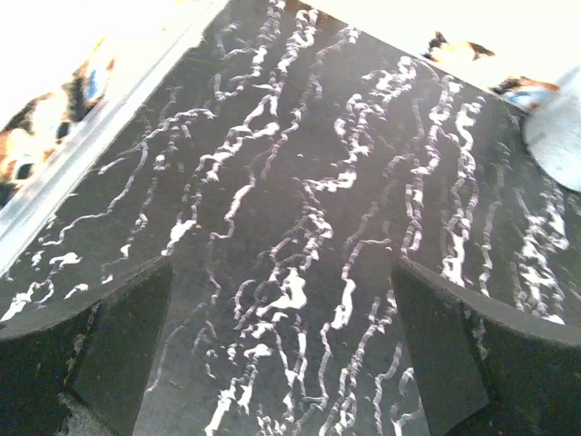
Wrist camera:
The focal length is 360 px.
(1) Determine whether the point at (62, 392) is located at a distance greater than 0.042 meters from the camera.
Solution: yes
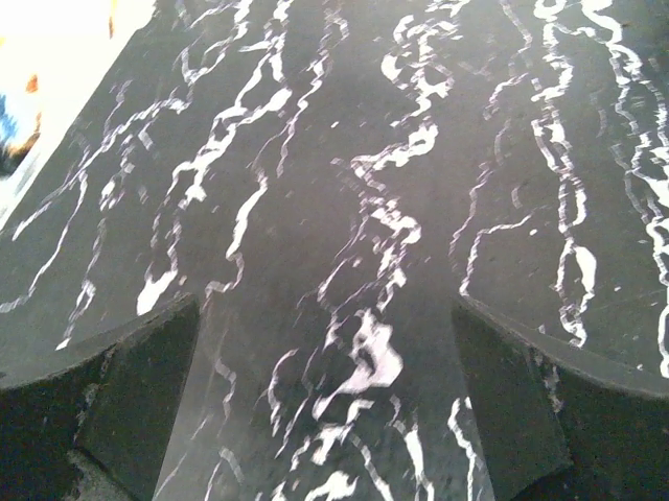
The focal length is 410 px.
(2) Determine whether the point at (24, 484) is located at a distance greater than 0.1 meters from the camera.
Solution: no
